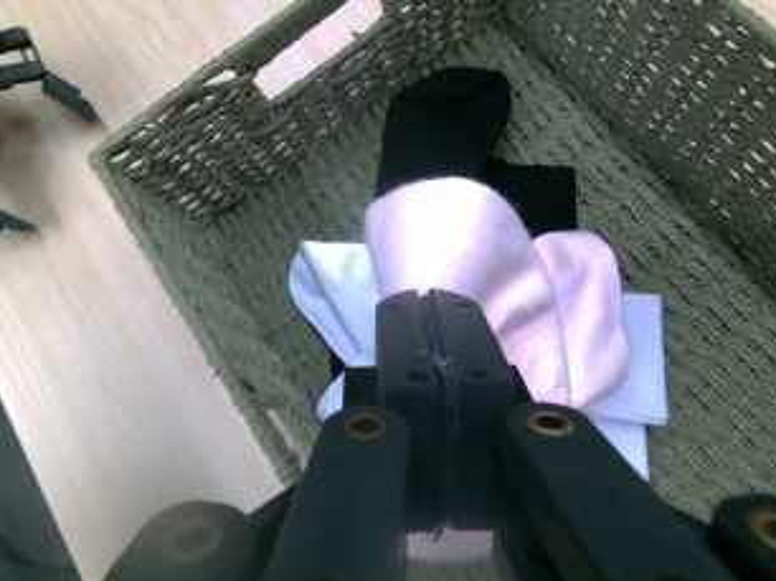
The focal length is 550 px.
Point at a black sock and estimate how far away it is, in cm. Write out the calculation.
Position in the image: (447, 112)
Edge pixels: (384, 133), (500, 133)
Apparent size = 500 - 384 = 116 px
True size ≈ 7.4 cm
Depth = focal length * true size / apparent size = 550 * 7.4 / 116 = 35.1 cm
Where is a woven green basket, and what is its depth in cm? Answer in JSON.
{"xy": [744, 163], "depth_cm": 26.4}
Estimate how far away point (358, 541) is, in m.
0.053
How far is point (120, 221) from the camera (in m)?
0.394
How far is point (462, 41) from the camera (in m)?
0.361
